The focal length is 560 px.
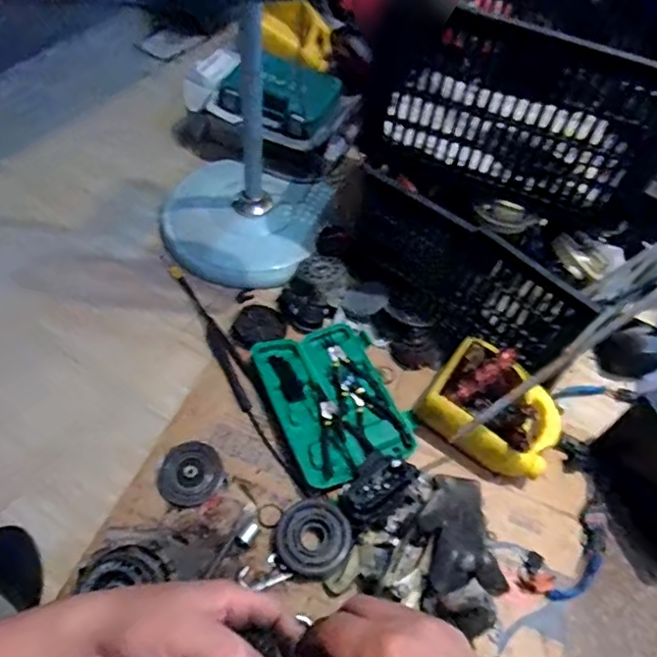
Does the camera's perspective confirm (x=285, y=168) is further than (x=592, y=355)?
Yes

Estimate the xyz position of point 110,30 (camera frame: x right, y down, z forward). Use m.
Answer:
(-0.725, -0.990, 1.870)

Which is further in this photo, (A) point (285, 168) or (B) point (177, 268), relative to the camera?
(A) point (285, 168)

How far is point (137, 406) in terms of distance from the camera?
1.007m

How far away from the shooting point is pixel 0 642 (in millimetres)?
336

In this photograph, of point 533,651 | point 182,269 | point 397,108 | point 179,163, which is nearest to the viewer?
point 533,651

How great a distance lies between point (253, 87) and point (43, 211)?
0.609 m

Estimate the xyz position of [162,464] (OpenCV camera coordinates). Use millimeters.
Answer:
(-272, 222, 919)

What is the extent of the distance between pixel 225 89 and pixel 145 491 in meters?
0.930

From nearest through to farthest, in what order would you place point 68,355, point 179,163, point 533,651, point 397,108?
point 533,651 → point 397,108 → point 68,355 → point 179,163

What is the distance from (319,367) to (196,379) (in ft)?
0.740

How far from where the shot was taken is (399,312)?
44.33 inches

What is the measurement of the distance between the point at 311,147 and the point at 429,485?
807 mm

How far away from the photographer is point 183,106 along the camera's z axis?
1.410m

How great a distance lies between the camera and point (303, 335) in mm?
1099

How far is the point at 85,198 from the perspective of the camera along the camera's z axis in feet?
4.524

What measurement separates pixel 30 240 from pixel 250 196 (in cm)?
47.7

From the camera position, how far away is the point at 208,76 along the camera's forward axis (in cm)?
139.5

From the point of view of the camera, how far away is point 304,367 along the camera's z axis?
1030mm

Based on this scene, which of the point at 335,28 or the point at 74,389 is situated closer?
the point at 74,389

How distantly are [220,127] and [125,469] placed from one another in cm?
90.7

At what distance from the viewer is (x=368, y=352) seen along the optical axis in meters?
1.071

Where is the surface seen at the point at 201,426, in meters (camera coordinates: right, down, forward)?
(-0.222, 0.170, 0.981)
